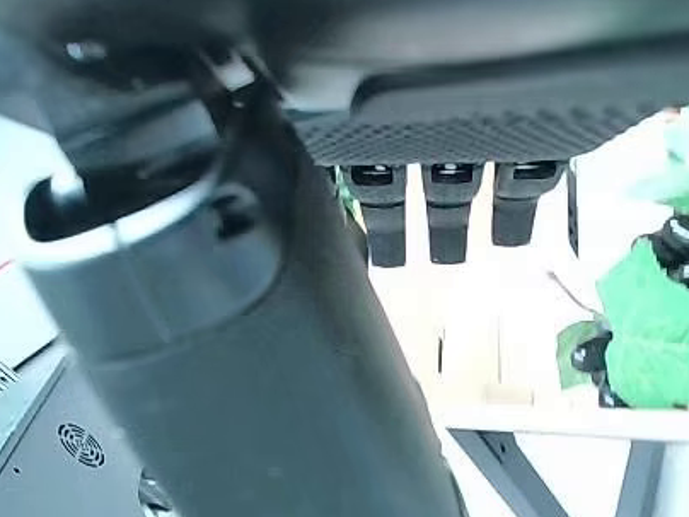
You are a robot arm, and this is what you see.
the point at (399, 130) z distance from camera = 0.08m
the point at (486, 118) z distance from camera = 0.07m
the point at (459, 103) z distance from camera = 0.06m
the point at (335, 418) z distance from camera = 0.06m
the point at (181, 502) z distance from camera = 0.06m
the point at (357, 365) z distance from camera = 0.06m
